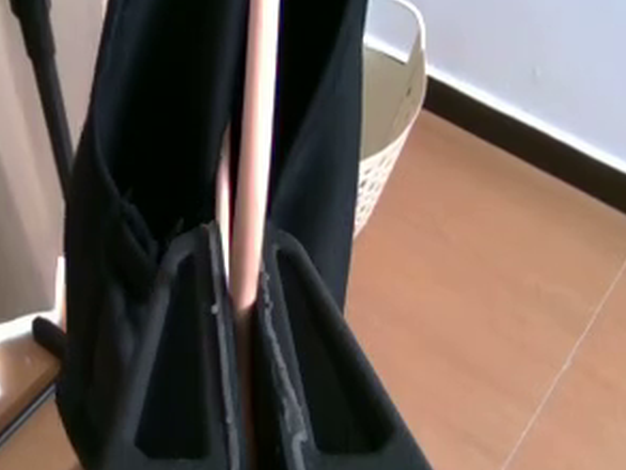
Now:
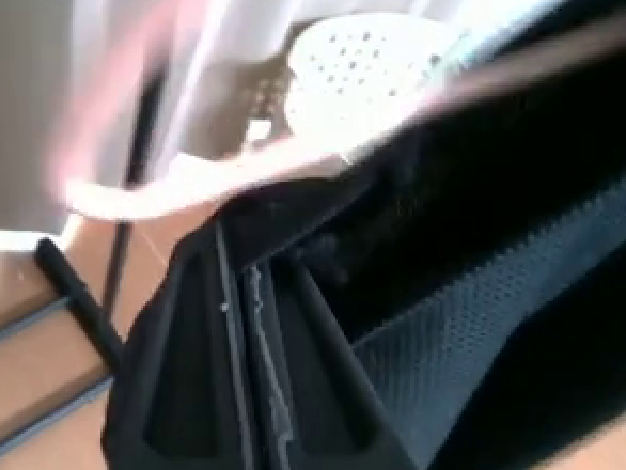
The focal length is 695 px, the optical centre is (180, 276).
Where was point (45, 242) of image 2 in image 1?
[38, 320]
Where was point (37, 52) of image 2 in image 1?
out of view
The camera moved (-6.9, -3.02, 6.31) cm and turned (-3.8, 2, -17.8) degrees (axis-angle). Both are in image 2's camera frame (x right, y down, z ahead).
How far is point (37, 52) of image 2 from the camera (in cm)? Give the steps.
Match in image 1: out of view, so can't triangulate
Estimated depth ≈ 79.6 cm
